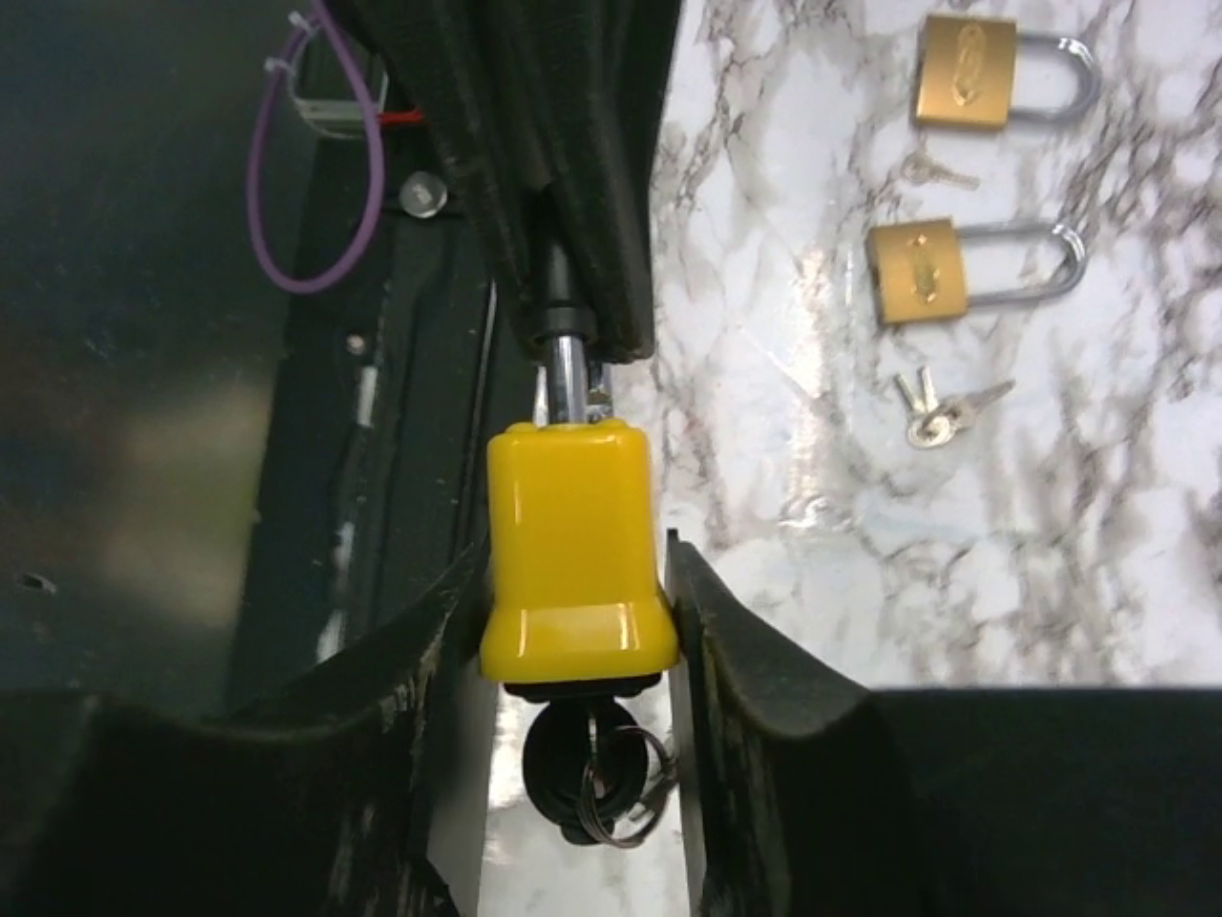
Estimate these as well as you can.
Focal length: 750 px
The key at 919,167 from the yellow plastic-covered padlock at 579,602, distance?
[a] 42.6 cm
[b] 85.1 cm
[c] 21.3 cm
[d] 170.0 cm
[a]
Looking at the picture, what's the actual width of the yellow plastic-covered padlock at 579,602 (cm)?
2.2 cm.
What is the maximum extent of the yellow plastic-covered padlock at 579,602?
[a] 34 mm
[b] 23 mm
[a]
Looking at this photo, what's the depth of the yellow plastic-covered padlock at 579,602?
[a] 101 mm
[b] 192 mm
[a]
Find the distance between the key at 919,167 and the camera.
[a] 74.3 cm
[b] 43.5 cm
[b]
